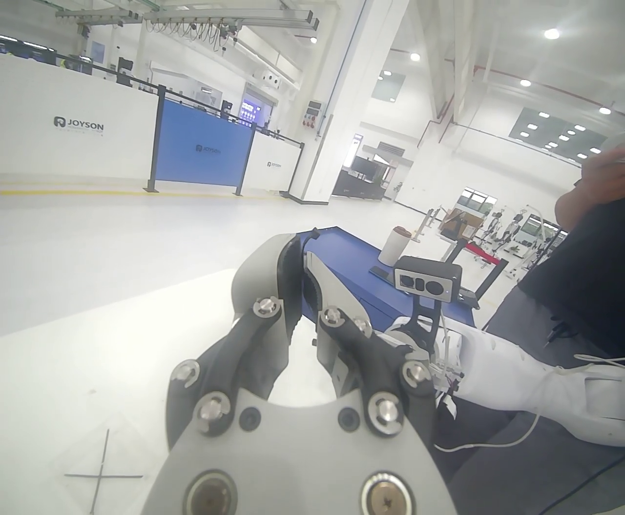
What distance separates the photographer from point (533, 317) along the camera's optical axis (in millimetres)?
421

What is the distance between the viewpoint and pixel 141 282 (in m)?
1.504

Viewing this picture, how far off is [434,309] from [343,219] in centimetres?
445.8

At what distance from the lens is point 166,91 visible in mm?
2388

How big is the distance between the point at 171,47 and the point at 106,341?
5815 mm

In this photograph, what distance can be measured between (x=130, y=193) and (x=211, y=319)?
283.5 centimetres

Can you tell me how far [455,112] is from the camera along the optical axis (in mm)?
5880

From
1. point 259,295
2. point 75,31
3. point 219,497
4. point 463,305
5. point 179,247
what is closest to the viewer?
point 219,497

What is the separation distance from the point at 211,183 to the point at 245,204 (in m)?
0.570

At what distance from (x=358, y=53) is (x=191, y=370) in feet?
16.578

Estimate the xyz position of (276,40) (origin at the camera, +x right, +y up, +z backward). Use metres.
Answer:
(-0.552, 4.375, -4.503)

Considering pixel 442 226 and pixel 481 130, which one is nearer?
pixel 442 226

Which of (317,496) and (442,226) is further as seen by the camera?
(442,226)

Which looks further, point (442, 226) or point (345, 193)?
point (345, 193)

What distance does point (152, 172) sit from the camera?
8.882 feet

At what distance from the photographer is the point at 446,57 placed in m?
5.229

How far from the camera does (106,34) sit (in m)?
3.734

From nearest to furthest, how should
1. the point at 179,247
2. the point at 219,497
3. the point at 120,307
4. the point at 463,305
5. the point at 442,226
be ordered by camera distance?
the point at 219,497, the point at 120,307, the point at 463,305, the point at 179,247, the point at 442,226

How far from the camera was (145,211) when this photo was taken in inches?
91.79

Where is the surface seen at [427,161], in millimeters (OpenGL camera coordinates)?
(3365, 2613, -6252)

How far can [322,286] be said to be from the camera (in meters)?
0.108

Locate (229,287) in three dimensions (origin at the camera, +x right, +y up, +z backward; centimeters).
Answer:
(-21.7, -9.0, -68.3)

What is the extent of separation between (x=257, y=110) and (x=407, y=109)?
3877mm
